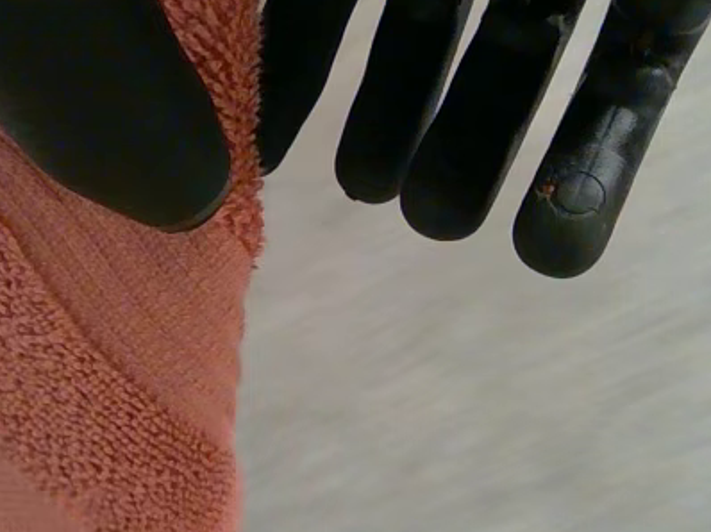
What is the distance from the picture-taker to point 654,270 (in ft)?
1.844

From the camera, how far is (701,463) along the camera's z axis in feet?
1.783

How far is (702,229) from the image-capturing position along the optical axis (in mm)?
564

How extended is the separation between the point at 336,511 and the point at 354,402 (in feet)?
0.280

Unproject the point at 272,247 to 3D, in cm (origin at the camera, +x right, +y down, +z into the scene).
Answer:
(-6.8, -1.5, 58.0)

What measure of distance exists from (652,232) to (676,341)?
88mm

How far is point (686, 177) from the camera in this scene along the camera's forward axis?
56.9cm

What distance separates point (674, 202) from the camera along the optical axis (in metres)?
0.568

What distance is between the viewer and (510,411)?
555 mm

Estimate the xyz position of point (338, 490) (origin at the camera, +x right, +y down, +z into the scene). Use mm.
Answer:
(-13, 176, 555)

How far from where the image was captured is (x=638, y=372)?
55.4 centimetres

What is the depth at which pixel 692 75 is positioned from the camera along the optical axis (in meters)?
0.579

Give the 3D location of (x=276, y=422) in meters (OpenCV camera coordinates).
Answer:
(-0.063, 0.125, 0.564)

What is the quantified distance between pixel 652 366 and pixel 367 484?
0.242m

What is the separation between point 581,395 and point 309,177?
0.278 m

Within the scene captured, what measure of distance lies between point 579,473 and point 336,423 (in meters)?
0.192

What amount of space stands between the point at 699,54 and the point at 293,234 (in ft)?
1.203

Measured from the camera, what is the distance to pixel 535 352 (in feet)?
1.836
